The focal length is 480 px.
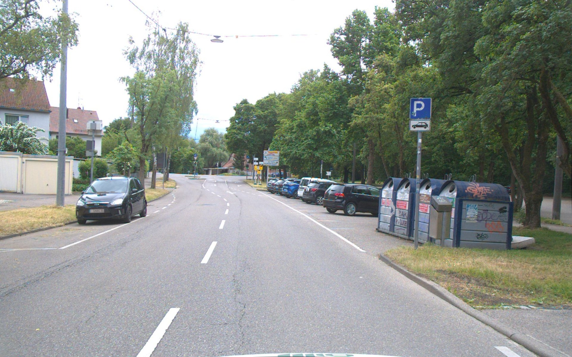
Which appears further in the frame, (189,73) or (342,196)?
(189,73)

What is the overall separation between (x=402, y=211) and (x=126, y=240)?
24.9ft

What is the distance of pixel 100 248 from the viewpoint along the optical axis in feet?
35.7

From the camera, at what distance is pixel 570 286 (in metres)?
6.53

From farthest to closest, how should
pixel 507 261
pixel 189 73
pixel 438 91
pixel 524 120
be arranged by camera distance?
pixel 189 73, pixel 524 120, pixel 438 91, pixel 507 261

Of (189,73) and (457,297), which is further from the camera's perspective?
(189,73)

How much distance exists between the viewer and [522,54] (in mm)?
8451

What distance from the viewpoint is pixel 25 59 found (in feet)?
45.9

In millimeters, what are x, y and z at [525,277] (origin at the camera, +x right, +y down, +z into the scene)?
(3386, 1407, 6950)

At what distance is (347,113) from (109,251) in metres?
25.3

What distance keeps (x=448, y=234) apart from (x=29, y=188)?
29166mm

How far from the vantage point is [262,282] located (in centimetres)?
736

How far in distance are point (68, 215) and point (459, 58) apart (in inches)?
585

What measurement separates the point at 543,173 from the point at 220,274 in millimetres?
12303

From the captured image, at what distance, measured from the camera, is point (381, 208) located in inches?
599

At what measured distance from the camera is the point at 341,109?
33537 millimetres

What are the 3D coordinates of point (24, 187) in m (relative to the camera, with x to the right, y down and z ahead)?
(-17.11, 0.76, 30.97)

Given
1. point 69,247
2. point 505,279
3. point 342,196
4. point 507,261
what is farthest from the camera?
point 342,196

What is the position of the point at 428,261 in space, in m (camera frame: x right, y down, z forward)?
(2.35, 1.39, 8.18)

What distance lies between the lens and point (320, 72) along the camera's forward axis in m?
36.9

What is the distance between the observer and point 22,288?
689cm

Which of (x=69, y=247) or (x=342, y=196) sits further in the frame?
(x=342, y=196)

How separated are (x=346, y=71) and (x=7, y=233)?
84.5 feet
